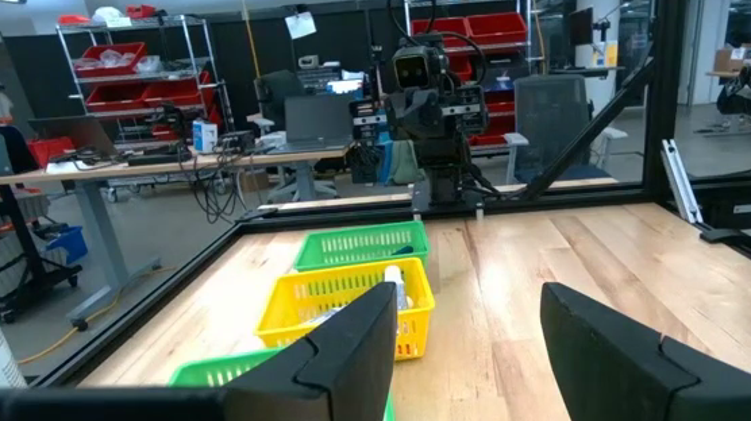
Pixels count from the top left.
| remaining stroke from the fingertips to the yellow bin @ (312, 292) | 31.4 centimetres. |
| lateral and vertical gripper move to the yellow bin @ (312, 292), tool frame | Left by 13.7 centimetres, then down by 16.5 centimetres. |
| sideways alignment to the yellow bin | Left by 13.7 centimetres. |
